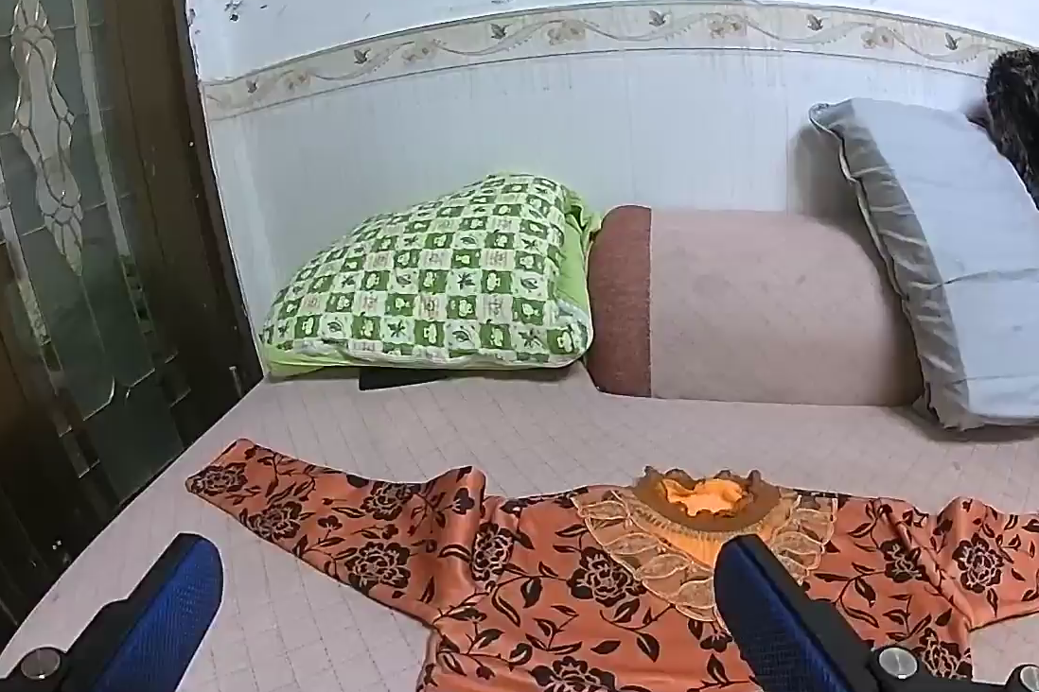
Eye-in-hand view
Please give distance of the green checked pillow at (440, 280) from the pink bolster at (743, 308). Report lengths in metres.

0.417

closest to cam between the pink quilted bed cover at (298, 630) and the grey pillow at (951, 261)?

pink quilted bed cover

Along whichever side is longest, how long is the green checked pillow at (440, 280), in metres?

0.461

